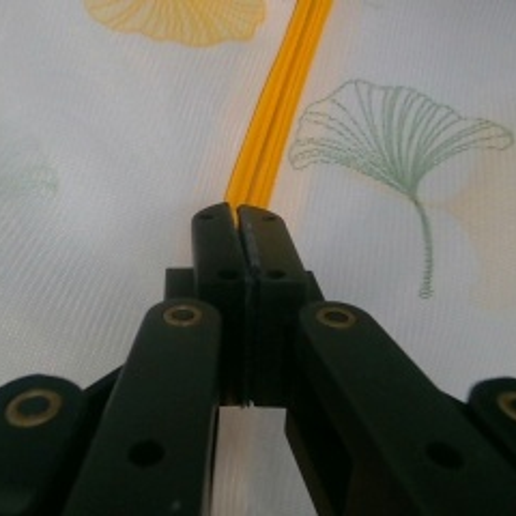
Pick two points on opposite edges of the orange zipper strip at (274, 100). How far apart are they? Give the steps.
Real span ≈ 1.0 cm
Edges: (261, 96), (298, 108)
Span in the image = √((298 − 261)² + (108 − 96)²) = 39 px
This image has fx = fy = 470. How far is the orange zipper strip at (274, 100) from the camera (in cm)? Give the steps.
Depth = focal length × real span ÷ span in the image = 470 × 1.0 ÷ 39 = 12.1 cm
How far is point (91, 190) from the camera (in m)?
0.113
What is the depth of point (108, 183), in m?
0.114
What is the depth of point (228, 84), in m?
0.125
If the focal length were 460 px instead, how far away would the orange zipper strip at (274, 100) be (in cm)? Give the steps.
Depth = focal length × real span ÷ span in the image = 460 × 1.0 ÷ 39 = 11.8 cm
